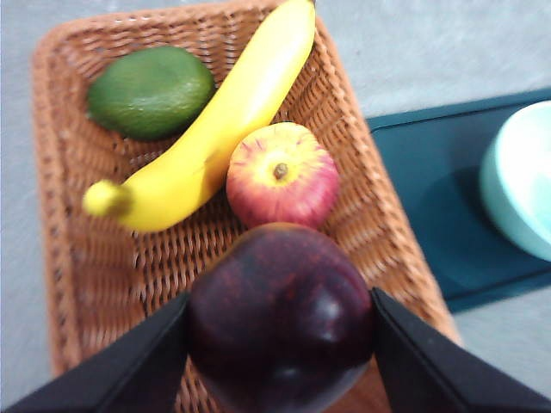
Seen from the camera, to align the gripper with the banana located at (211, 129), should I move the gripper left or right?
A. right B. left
B. left
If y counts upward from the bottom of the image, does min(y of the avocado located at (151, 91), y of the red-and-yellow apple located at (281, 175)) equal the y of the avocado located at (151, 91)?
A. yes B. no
B. no
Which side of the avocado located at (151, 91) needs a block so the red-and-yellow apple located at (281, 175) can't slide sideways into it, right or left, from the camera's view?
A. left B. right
B. right
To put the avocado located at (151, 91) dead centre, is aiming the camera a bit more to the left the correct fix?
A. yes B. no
A. yes
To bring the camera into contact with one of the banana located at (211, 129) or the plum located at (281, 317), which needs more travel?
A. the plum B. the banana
B. the banana
